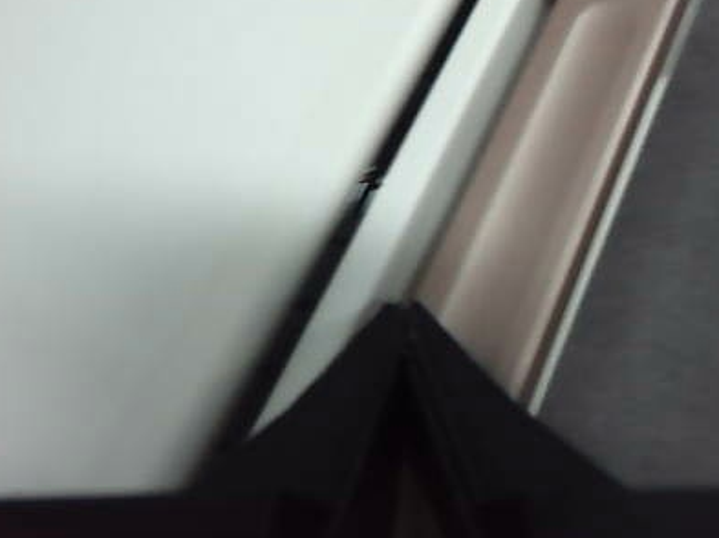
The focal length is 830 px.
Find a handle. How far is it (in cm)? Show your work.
Pixel: (500, 273)
Edge pixels: (491, 133), (613, 182)
Apparent size = √((613 - 491)² + (182 - 133)²) = 131 px
Physical size ≈ 2.3 cm
Distance from the camera = focal length · physical size / apparent size = 830 · 2.3 / 131 = 14.6 cm
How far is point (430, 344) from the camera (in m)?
0.11
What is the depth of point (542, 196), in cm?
14.0
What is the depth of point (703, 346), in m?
0.30
